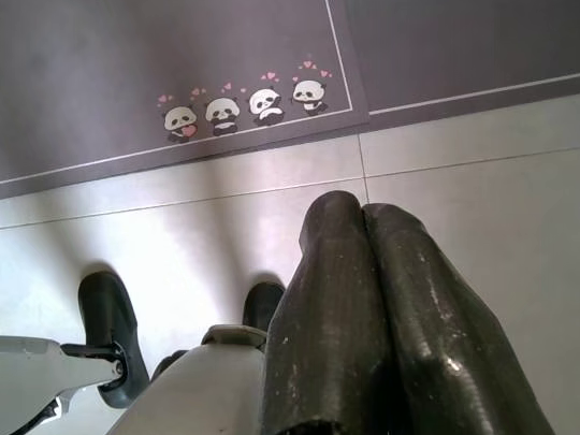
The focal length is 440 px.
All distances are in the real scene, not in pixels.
### Report the point-to-point distance between the spot at pixel (363, 296) and the spot at pixel (481, 154). Reply in plain English.
Roughly 627mm.

### What depth would a depth sensor at the camera report for the spot at pixel (69, 335)? Reply in plain English.
The camera is 645mm from the spot at pixel (69, 335).

### Hey, which is nearer the camera, the spot at pixel (363, 296) or the spot at pixel (93, 388)? Reply in plain English.
The spot at pixel (363, 296) is nearer.

### What's the z-distance of the spot at pixel (59, 135) from the camera? Reply in plain English.
Its depth is about 646mm.

### Give the depth of the spot at pixel (481, 154) relative to the camera. Reply in plain English.
Roughly 618mm.

### distance the spot at pixel (243, 165) and the spot at pixel (93, 388)
Reply in plain English.
~386mm

### Say how far the spot at pixel (69, 335) is from the spot at pixel (368, 102). Reply in plain English.
I get 555mm.

